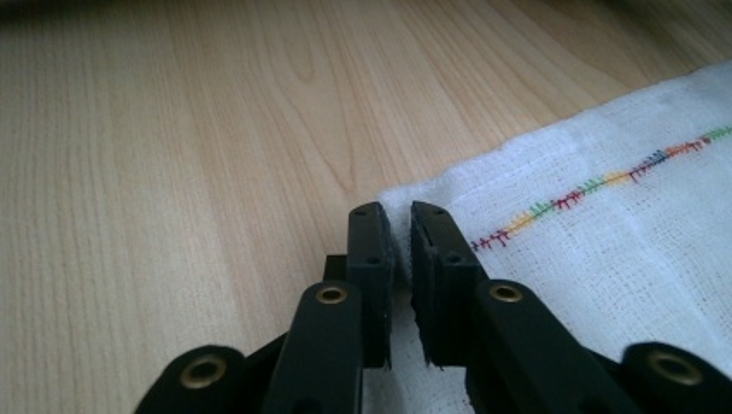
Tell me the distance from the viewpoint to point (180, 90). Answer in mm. It's roughly 133 millimetres from the lens.
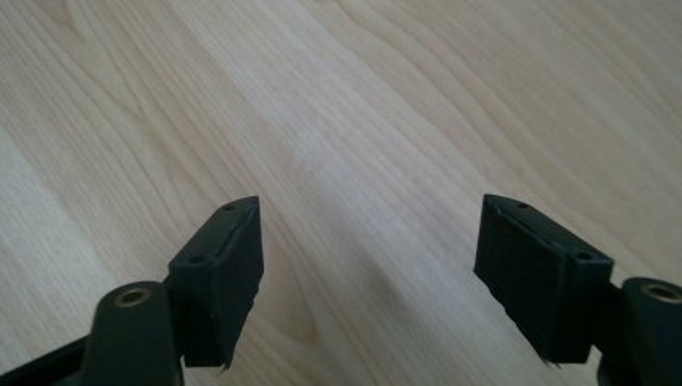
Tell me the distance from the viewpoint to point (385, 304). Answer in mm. It's roughly 128 millimetres from the lens.
